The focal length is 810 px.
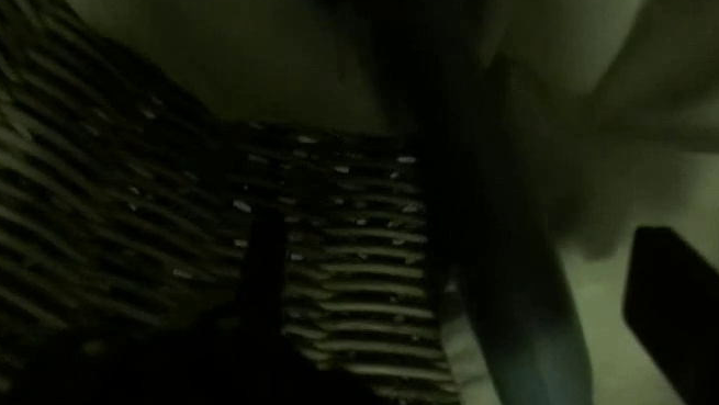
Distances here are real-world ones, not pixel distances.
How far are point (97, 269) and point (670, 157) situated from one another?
0.425 feet

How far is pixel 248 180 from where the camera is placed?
21.5cm

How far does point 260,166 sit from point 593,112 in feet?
0.286

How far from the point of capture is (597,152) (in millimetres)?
180

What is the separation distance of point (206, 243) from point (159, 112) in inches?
1.43

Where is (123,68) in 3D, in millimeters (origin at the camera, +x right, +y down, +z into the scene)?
(-60, -34, 201)

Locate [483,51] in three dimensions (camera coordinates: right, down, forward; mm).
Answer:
(26, -32, 169)

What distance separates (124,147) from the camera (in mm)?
197

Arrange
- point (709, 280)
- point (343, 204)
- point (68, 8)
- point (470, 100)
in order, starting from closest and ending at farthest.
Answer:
point (709, 280)
point (470, 100)
point (68, 8)
point (343, 204)

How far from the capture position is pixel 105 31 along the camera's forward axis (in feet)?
0.621

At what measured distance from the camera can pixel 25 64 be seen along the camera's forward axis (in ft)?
0.593

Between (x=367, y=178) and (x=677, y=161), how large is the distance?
0.256 feet

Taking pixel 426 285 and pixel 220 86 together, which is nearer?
pixel 220 86

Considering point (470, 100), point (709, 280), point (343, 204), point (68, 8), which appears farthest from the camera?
point (343, 204)

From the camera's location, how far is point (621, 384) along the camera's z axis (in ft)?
0.616

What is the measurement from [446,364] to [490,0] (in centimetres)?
8.9

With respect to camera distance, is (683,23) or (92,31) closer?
(683,23)

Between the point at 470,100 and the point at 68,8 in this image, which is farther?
the point at 68,8

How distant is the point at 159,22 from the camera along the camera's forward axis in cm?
16.9

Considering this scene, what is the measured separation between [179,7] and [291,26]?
24mm

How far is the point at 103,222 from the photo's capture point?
0.187 meters

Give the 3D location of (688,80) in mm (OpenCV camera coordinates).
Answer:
(67, -25, 168)

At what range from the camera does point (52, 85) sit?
185mm
